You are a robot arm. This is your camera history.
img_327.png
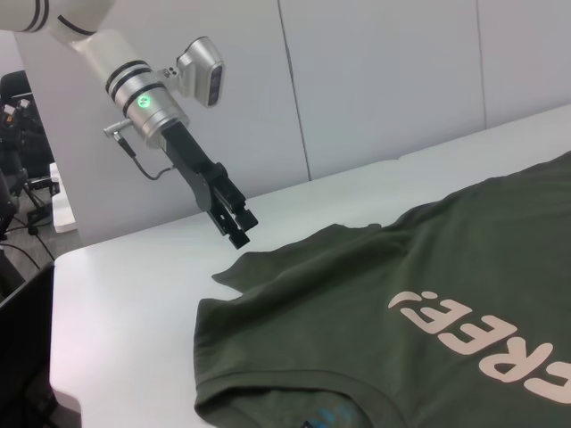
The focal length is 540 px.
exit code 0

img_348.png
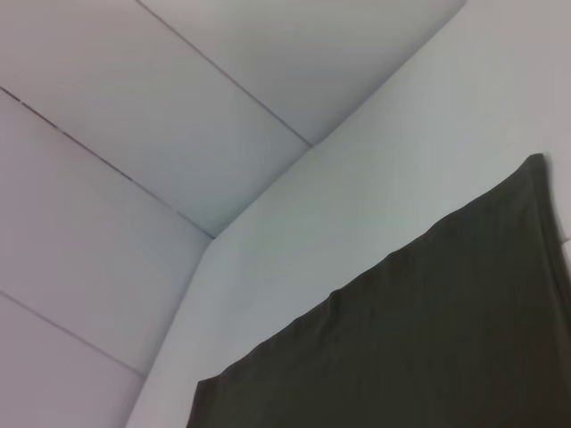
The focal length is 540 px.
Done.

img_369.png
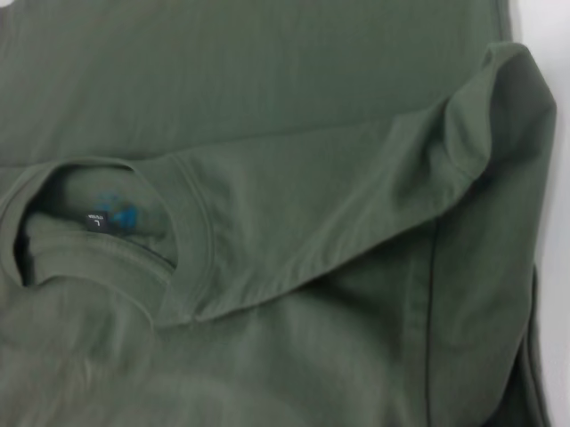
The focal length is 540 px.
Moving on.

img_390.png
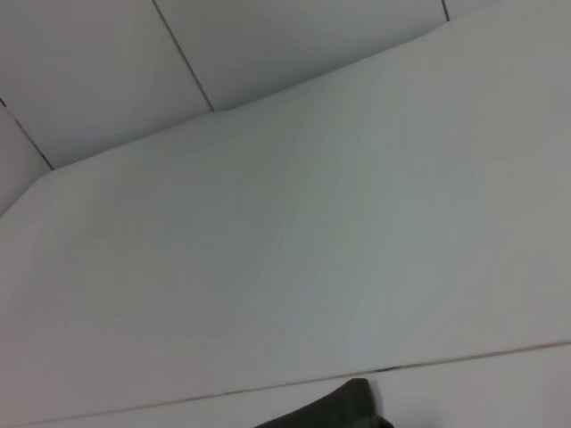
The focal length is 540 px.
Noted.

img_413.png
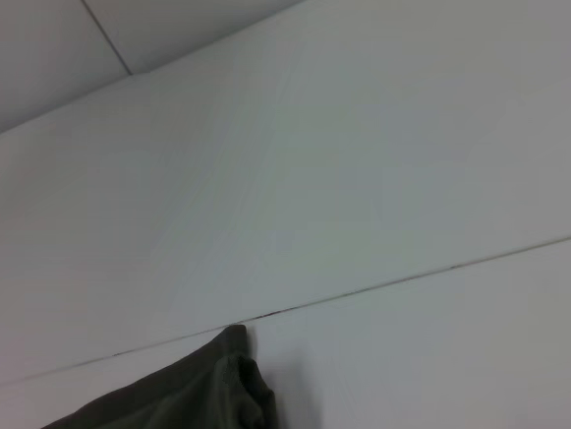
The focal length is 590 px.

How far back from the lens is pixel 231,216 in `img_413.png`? roughly 46.8 cm
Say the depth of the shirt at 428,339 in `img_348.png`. roughly 41.7 cm
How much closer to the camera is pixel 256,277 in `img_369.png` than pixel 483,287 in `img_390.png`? 7.5 cm
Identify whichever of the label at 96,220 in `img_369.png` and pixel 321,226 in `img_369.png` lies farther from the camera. the label at 96,220 in `img_369.png`
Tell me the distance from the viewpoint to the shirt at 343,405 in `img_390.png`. roughly 31.8 cm
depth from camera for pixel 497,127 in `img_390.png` roughly 49.4 cm
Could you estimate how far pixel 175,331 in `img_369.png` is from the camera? roughly 29.4 cm
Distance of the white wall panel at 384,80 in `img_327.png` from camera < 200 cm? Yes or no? yes
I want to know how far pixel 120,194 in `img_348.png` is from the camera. roughly 117.3 cm
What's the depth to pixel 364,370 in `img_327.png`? roughly 39.2 cm
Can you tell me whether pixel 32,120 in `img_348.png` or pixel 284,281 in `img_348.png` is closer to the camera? pixel 284,281 in `img_348.png`
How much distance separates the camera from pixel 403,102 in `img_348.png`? roughly 78.7 cm
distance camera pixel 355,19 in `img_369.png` roughly 29.4 cm
